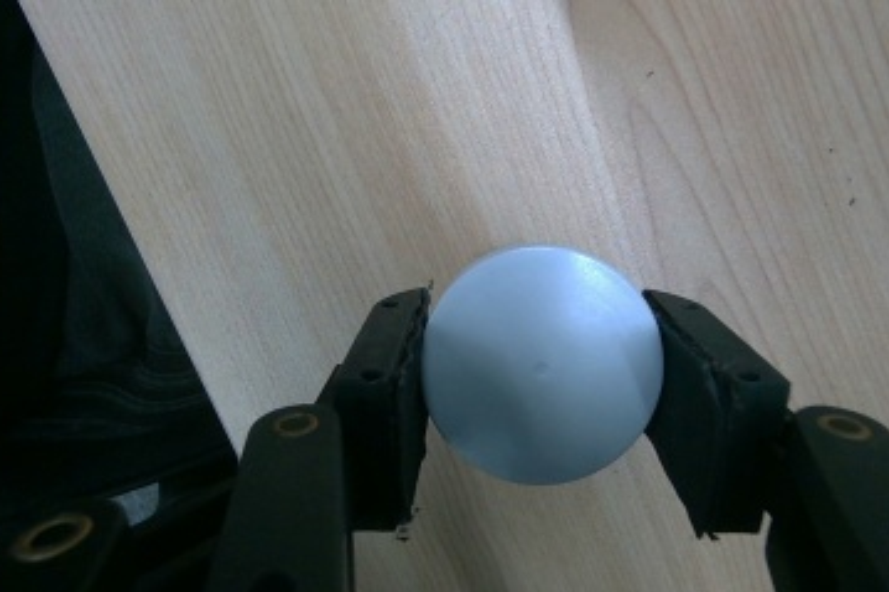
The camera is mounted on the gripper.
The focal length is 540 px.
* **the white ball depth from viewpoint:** 84 millimeters
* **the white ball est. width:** 38 millimeters
